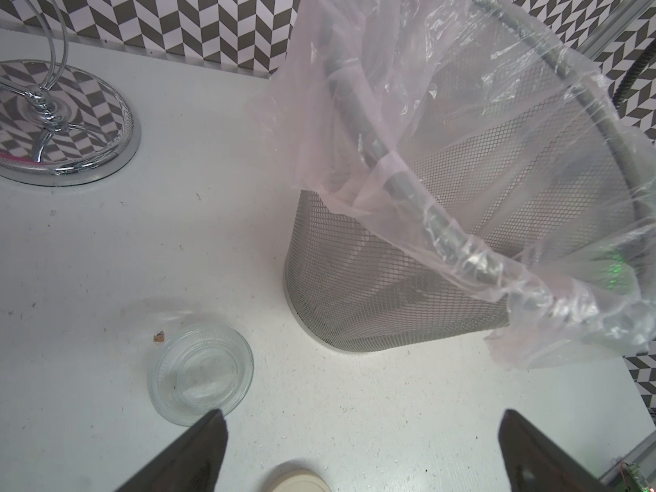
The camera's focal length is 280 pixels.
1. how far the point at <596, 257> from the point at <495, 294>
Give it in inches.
5.3 inches.
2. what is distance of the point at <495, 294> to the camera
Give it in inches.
3.9 inches.
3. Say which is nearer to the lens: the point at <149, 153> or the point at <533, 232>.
The point at <533, 232>.
